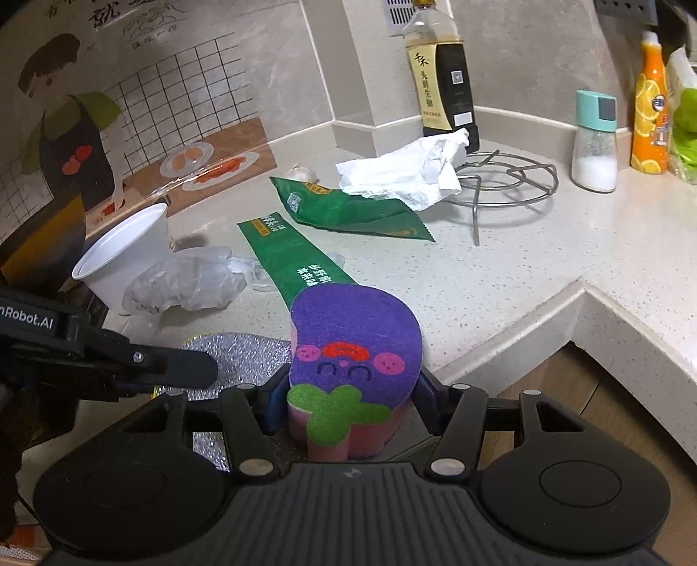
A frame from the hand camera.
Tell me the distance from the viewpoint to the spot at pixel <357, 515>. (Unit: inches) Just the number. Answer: 1.7
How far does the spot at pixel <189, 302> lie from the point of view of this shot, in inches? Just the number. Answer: 9.8
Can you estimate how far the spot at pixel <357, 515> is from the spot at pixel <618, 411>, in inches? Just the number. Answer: 10.6
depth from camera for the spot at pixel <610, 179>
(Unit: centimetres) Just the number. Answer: 27.0
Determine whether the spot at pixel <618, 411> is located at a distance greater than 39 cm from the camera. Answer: No
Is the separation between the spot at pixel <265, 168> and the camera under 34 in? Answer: Yes
